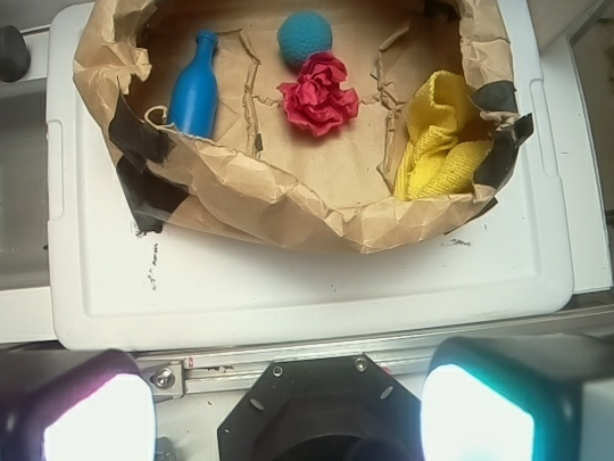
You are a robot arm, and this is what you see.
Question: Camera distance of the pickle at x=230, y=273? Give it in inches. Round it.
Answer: No pickle in this image

